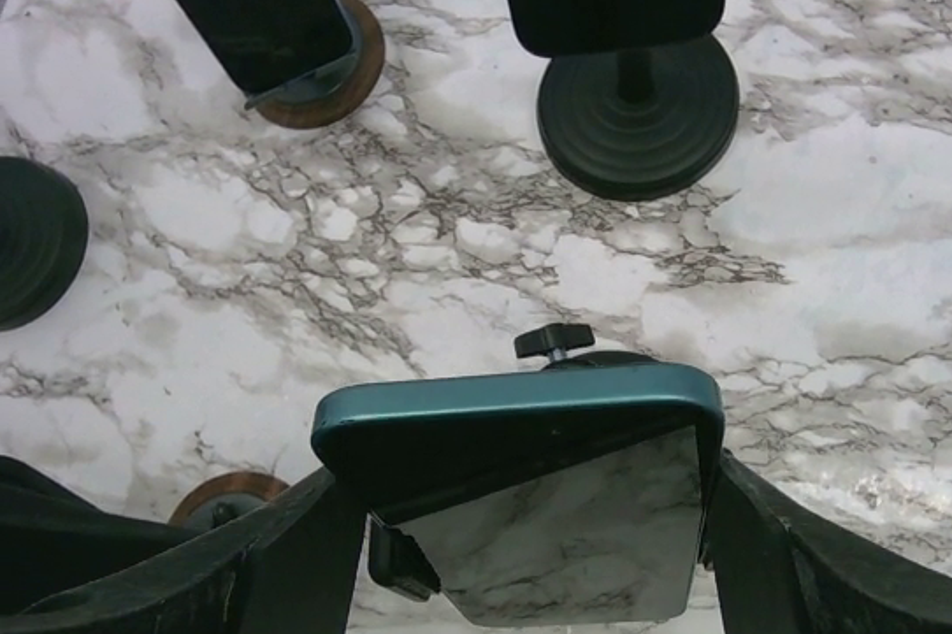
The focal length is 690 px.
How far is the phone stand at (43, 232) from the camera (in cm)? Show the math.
Real span: about 9.2 cm
Edge pixels: (43, 167), (43, 313)
Span in pixels = 313 - 167 = 146 px
Distance = focal length * real span / span in pixels = 690 * 9.2 / 146 = 43.5 cm
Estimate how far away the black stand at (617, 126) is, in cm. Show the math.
Real span: about 10.6 cm
Edge pixels: (544, 137), (737, 109)
Span in pixels = sqrt((737 - 544)^2 + (137 - 109)^2) = 195 px
Distance = focal length * real span / span in pixels = 690 * 10.6 / 195 = 37.5 cm
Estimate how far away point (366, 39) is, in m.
0.420
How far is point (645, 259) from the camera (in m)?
0.375
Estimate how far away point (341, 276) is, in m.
0.399
